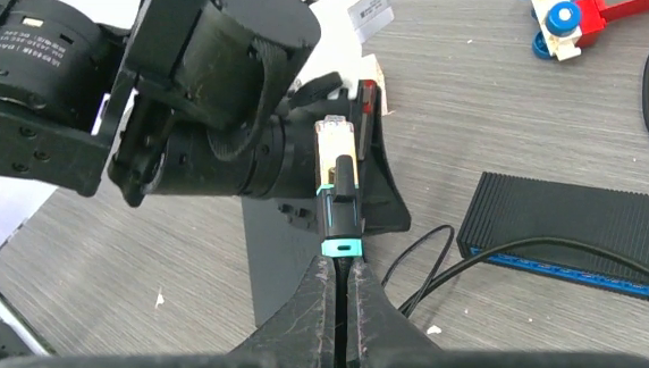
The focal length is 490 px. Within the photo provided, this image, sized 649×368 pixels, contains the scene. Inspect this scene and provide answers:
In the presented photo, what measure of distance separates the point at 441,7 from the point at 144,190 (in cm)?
45.2

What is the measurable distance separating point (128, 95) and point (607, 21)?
419 mm

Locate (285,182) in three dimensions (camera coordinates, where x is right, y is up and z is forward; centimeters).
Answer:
(-2.1, 0.0, 27.7)

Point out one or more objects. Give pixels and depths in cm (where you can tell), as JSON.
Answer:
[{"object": "clear teal-booted plug", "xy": [335, 191]}, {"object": "ribbed black switch box", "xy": [572, 217], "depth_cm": 32.7}]

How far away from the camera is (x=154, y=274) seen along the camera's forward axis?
1.683 feet

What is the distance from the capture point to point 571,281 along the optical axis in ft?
1.07

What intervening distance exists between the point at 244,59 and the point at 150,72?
42 mm

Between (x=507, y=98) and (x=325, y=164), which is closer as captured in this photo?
(x=325, y=164)

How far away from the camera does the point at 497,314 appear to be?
33.6 centimetres

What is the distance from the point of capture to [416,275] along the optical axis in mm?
382

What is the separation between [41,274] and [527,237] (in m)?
0.55

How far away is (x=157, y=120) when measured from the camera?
232 millimetres

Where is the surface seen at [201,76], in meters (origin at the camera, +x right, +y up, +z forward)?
(-0.050, 0.043, 0.206)

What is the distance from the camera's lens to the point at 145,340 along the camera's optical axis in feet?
1.52

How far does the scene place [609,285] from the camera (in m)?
0.30

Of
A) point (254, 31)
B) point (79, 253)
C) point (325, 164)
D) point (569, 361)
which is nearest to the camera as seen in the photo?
point (569, 361)

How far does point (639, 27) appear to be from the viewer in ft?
1.43
